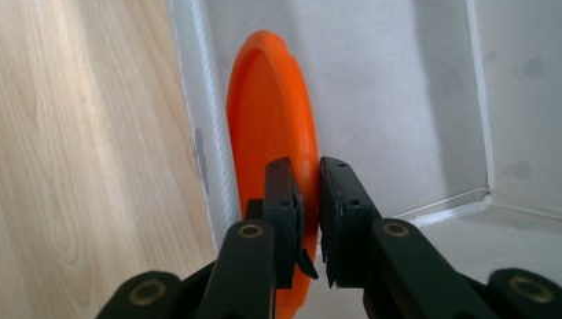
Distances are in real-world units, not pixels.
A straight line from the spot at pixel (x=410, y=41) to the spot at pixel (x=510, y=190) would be 176 mm long.
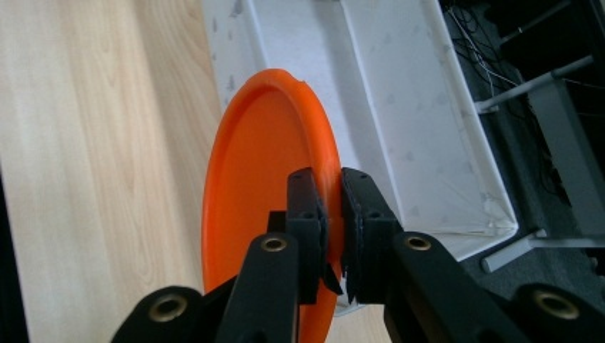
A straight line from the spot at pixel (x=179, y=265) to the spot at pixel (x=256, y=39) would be 289 mm long.
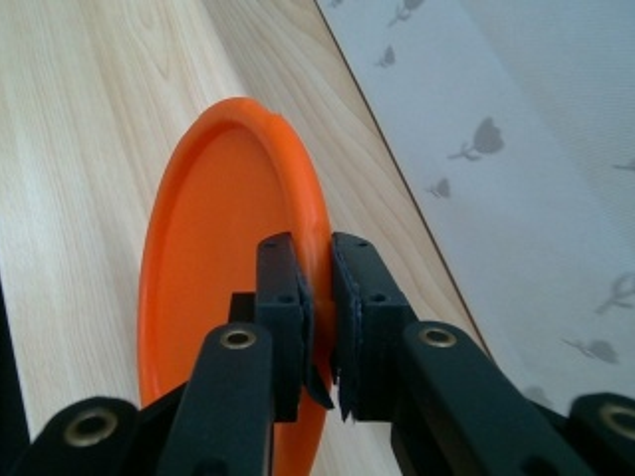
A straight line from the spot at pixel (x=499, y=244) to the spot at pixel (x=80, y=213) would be 234 mm long.
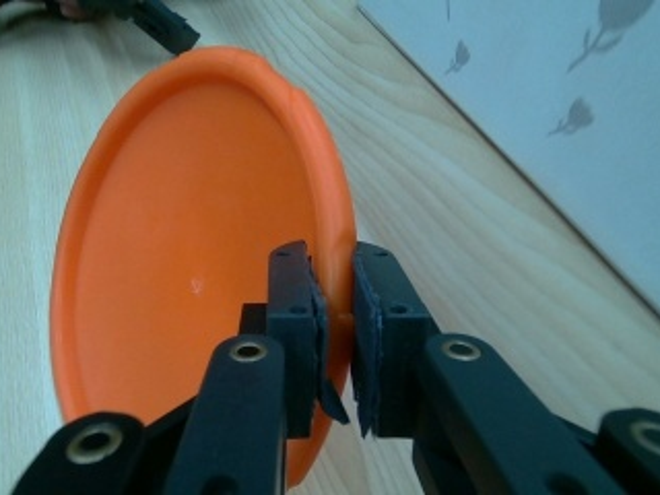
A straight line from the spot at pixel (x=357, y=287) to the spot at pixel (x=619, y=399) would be 134 mm long.
